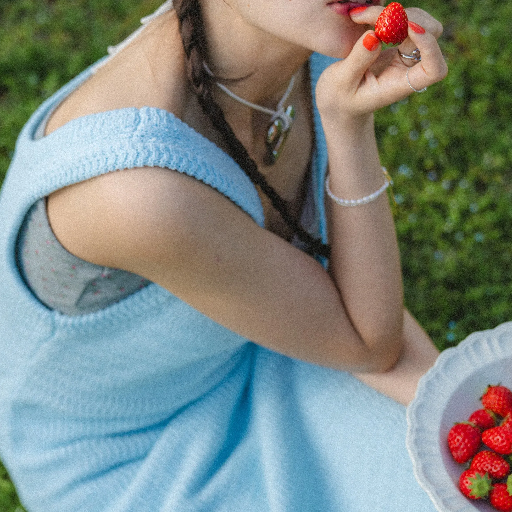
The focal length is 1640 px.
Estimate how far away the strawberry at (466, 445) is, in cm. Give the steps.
Opposite edges: (463, 422), (463, 463)
Actual size: about 3.3 cm
Size in pixels = 463 - 422 = 41 px
Distance from the camera = focal length * actual size / size in pixels = 1640 * 3.3 / 41 = 132.0 cm
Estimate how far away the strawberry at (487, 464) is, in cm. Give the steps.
Opposite edges: (472, 457), (509, 473)
Actual size: about 3.2 cm
Size in pixels = sqrt((509 - 472)^2 + (473 - 457)^2) = 40 px
Distance from the camera = focal length * actual size / size in pixels = 1640 * 3.2 / 40 = 131.2 cm
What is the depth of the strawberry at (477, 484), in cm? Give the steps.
Opposite edges: (458, 484), (491, 484)
Actual size: about 2.6 cm
Size in pixels = 491 - 458 = 33 px
Distance from the camera = focal length * actual size / size in pixels = 1640 * 2.6 / 33 = 129.2 cm
